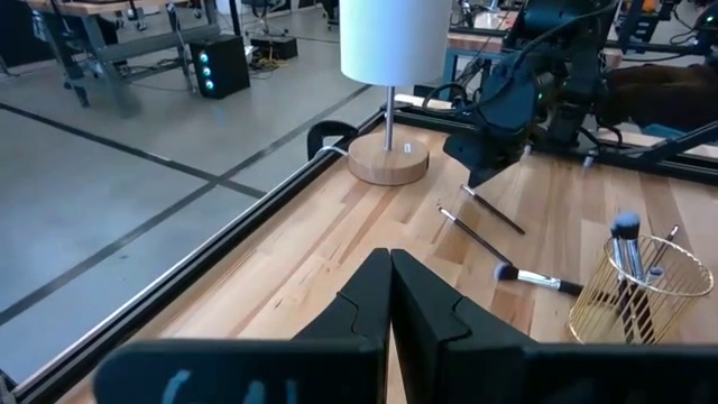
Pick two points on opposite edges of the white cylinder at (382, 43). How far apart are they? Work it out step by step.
Real span ≈ 14.6 cm
Opposite edges: (341, 43), (445, 43)
Apparent span = 445 - 341 = 104 px
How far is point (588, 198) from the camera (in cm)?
57.5
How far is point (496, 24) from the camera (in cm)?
173.8
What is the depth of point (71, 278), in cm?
157.1
